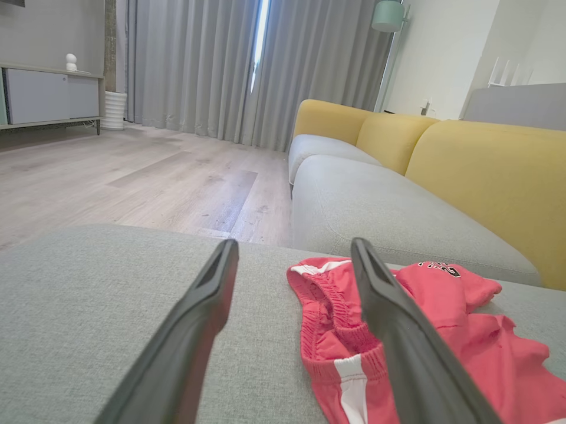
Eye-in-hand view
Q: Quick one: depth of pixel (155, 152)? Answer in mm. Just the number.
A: 2392
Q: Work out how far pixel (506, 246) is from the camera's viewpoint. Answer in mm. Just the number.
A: 716
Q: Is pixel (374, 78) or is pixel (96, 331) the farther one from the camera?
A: pixel (374, 78)
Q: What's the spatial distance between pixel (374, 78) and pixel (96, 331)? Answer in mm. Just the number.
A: 3805
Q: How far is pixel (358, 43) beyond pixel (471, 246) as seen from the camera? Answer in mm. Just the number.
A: 2641
